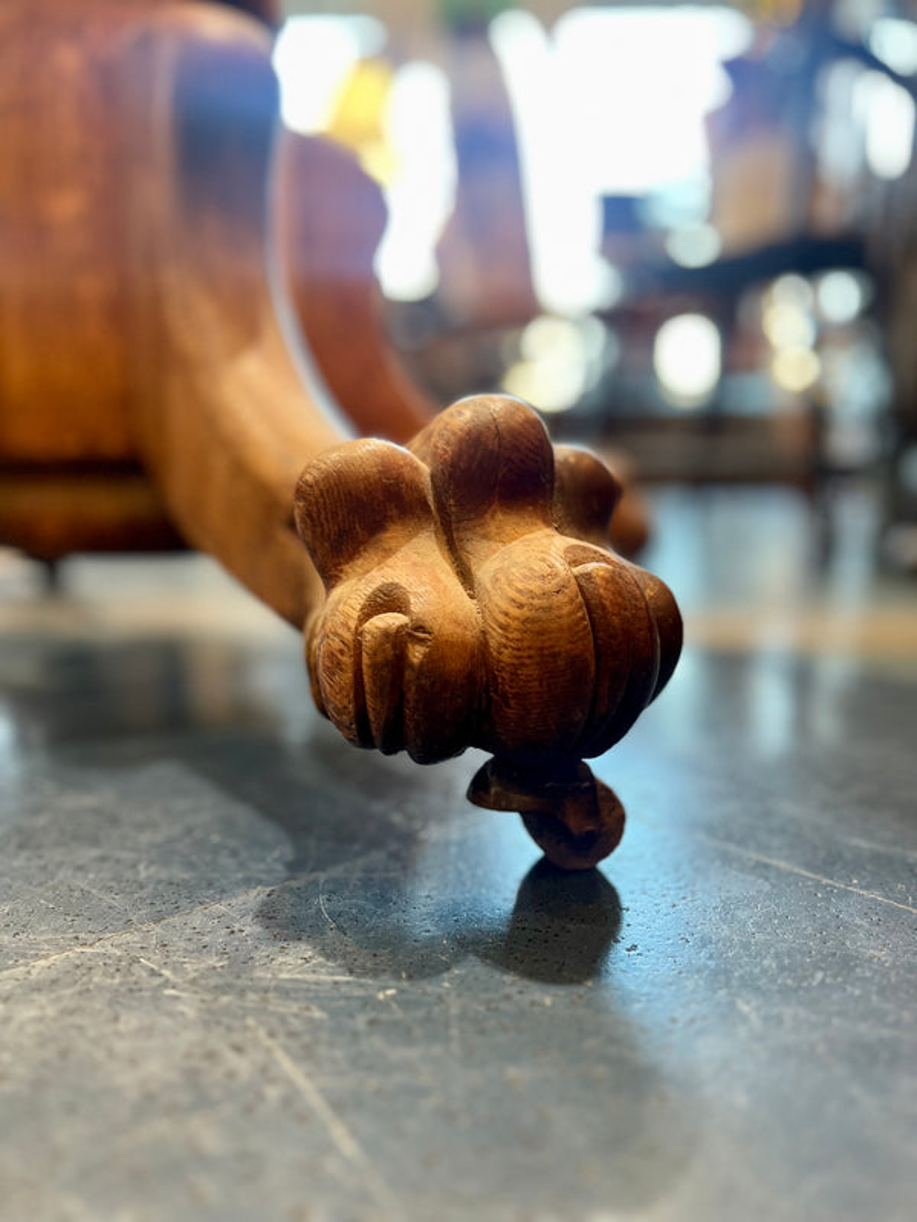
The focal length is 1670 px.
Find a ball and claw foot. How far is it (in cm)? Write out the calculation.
Position in the image: (483, 616)
Edge pixels: (382, 442), (612, 845)
Apparent size = √((612 - 382)² + (845 - 442)²) = 464 px
Real size ≈ 12.5 cm
Distance from the camera = focal length · real size / apparent size = 1670 · 12.5 / 464 = 45.0 cm
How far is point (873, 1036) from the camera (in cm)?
40.9
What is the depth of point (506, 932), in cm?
46.3
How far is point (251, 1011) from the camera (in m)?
0.419
